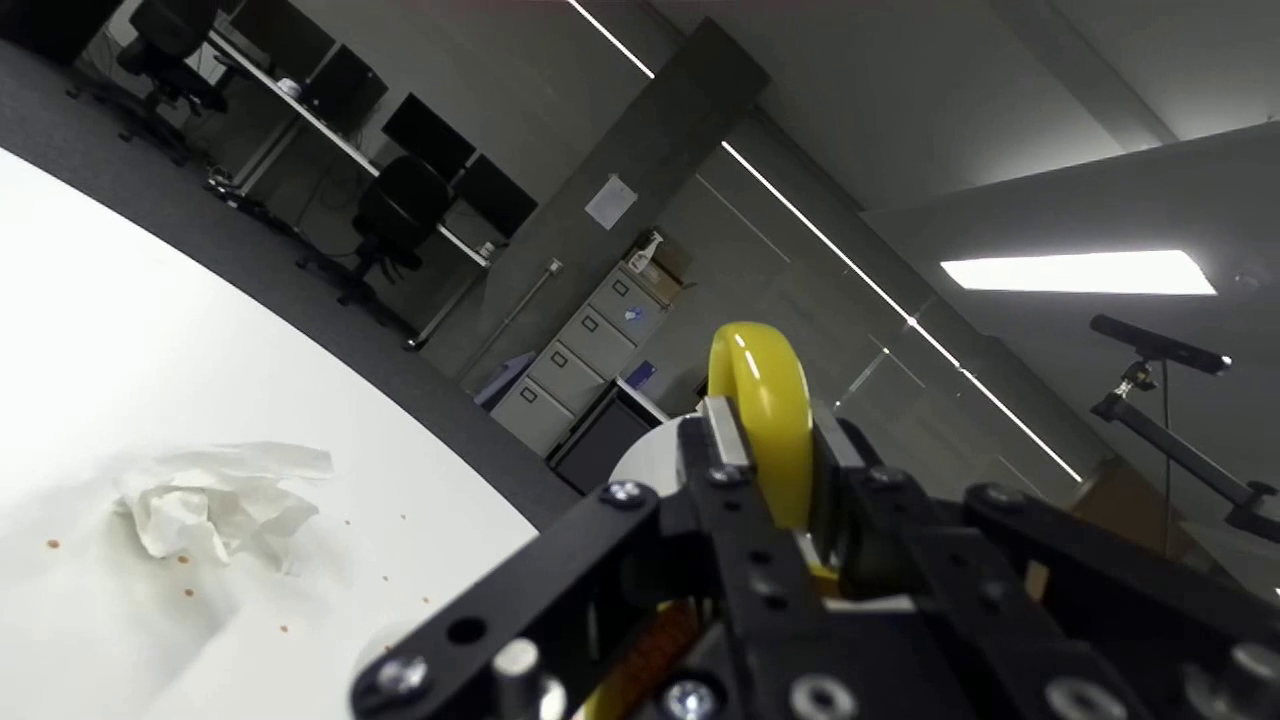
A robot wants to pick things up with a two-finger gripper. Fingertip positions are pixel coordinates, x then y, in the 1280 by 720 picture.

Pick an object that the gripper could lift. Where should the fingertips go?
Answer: [[113, 467], [226, 590]]

